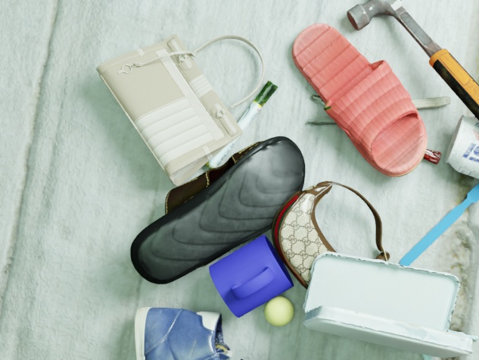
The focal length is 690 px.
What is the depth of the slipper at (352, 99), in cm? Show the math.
Edge pixels: (313, 24), (413, 169)
Physical span across the line of sight ≈ 23.3 cm
Span in the image = √((413 - 313)² + (169 - 24)²) = 176 px
Depth = focal length · physical span / span in the image = 690 · 23.3 / 176 = 91.3 cm
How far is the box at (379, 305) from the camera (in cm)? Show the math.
Edge pixels: (303, 305), (475, 338)
Physical span across the line of sight ≈ 22.3 cm
Span in the image = √((475 - 303)² + (338 - 305)²) = 175 px
Depth = focal length · physical span / span in the image = 690 · 22.3 / 175 = 87.9 cm
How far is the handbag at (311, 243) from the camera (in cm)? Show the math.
Edge pixels: (274, 246), (378, 213)
Physical span across the line of sight ≈ 14.4 cm
Span in the image = √((378 - 274)² + (246 - 213)²) = 109 px
Depth = focal length · physical span / span in the image = 690 · 14.4 / 109 = 91.2 cm
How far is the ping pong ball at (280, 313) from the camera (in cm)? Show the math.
Edge pixels: (279, 296), (279, 326)
Physical span across the line of sight ≈ 4.1 cm
Span in the image = 326 - 296 = 30 px
Depth = focal length · physical span / span in the image = 690 · 4.1 / 30 = 94.3 cm
